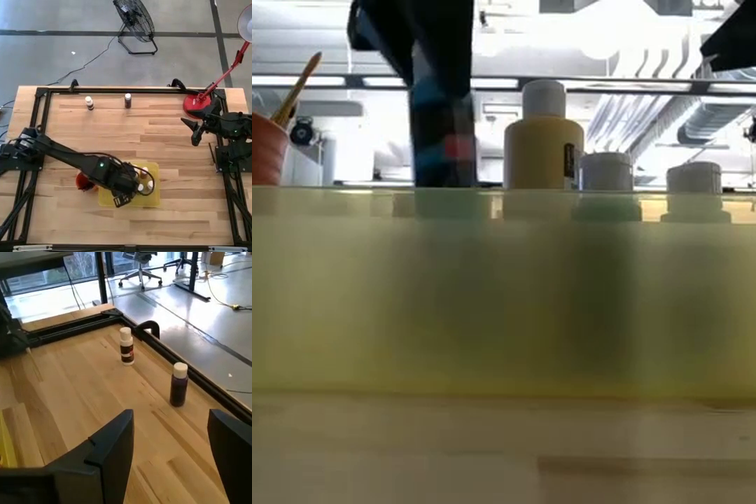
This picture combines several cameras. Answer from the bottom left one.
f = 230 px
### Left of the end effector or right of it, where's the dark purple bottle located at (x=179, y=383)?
To center on the dark purple bottle located at (x=179, y=383), the arm must translate right.

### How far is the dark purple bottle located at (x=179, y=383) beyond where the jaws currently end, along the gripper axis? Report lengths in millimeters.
Along the tool axis, the dark purple bottle located at (x=179, y=383) sits beyond the tool tip by 326 millimeters.

